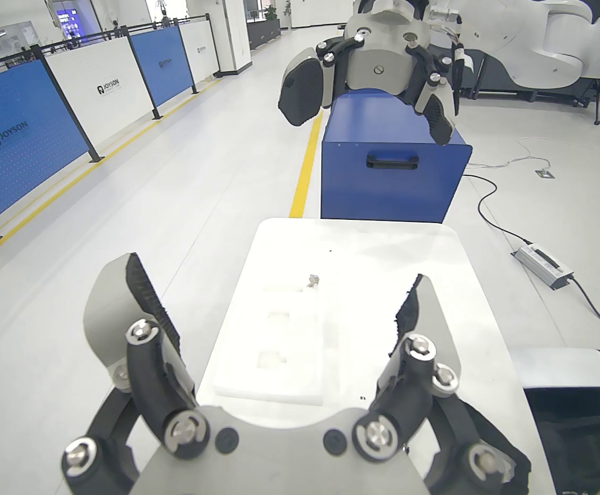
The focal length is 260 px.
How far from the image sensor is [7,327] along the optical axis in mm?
1235

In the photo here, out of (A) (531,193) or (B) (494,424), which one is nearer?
(B) (494,424)

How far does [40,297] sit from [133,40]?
146.64 inches

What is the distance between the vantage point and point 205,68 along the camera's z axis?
5079 millimetres

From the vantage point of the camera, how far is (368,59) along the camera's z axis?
22.5 cm

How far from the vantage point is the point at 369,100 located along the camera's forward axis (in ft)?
3.527

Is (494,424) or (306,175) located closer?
(494,424)

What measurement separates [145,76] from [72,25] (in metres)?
1.885

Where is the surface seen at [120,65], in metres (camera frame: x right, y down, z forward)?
(-2.312, -2.379, 3.103)

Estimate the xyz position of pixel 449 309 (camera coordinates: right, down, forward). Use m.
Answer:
(0.337, 0.139, 0.578)

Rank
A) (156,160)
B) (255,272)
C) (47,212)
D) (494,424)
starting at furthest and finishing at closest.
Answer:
(156,160)
(47,212)
(255,272)
(494,424)

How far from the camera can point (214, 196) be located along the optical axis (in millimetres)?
2115

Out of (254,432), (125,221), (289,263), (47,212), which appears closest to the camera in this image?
(254,432)

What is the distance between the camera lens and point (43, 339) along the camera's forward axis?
3.900 feet

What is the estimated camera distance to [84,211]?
2.085m

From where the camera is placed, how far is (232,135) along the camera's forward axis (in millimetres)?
3108

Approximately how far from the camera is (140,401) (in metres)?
0.063

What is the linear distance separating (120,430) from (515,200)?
2.493 metres

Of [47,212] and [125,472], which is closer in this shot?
[125,472]

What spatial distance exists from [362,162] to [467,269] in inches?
16.02

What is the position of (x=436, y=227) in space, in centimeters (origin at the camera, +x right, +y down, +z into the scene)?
(41.2, -6.0, 78.9)

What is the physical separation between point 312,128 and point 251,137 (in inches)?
28.64

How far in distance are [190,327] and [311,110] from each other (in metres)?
1.253
